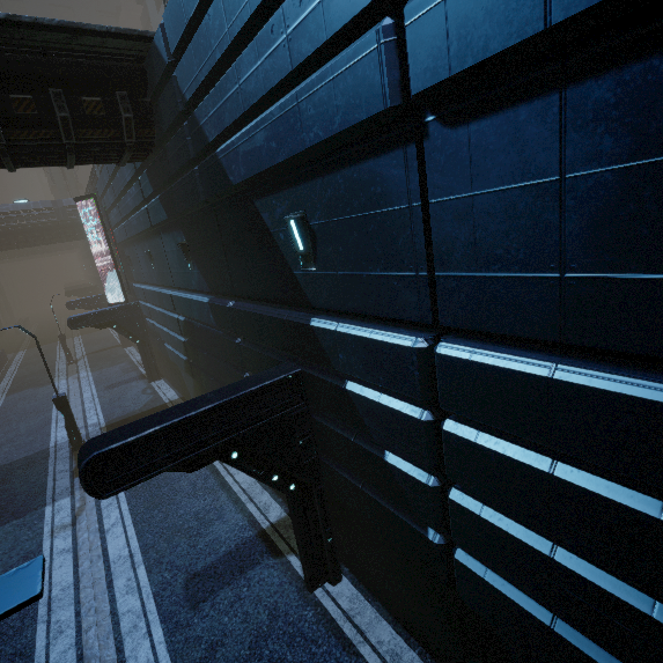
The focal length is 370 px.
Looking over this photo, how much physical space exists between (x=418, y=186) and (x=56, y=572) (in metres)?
12.4

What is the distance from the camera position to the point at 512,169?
3099mm

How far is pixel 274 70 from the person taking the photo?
4846 mm

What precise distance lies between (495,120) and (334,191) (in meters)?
2.27

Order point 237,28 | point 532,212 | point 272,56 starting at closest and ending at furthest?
point 532,212
point 272,56
point 237,28

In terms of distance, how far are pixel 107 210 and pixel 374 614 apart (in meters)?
22.9

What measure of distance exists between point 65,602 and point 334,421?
8.10m

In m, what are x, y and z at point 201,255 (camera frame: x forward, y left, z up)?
(10.13, 3.61, 2.13)

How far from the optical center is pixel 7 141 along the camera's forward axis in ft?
26.1

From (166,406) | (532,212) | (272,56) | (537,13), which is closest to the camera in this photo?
(537,13)

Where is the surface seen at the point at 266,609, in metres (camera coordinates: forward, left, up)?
(7.71, 1.35, -5.74)

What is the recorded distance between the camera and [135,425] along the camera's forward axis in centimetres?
553

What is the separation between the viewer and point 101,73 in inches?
324

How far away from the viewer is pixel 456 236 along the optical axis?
369 cm

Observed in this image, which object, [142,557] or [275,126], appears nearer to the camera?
[275,126]

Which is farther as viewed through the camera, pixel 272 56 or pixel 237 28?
pixel 237 28

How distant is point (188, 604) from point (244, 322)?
6.27m

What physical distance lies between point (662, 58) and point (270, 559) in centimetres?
1026

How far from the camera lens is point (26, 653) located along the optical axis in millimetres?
7513

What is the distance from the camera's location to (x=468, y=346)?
12.6 feet

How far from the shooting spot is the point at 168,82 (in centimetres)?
791

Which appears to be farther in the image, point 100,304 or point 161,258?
point 100,304

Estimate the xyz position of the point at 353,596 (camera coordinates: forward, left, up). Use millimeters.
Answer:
(7713, -441, -5436)
